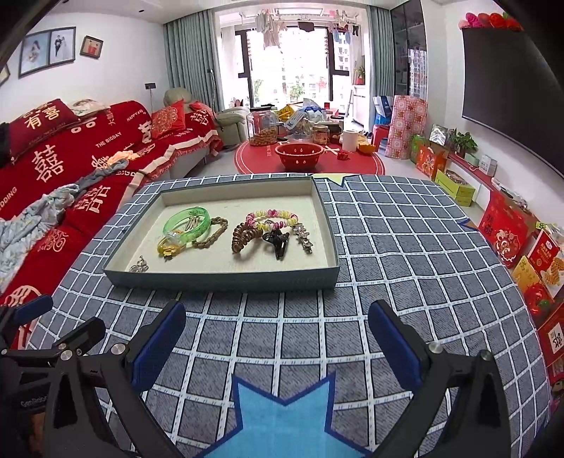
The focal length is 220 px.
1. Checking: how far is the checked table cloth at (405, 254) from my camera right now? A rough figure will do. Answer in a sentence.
Measured from the camera, the checked table cloth at (405, 254) is 253 mm away.
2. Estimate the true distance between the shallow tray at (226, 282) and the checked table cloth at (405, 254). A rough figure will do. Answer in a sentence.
The segment joining the shallow tray at (226, 282) and the checked table cloth at (405, 254) has a length of 229 mm.
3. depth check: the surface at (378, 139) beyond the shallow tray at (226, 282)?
yep
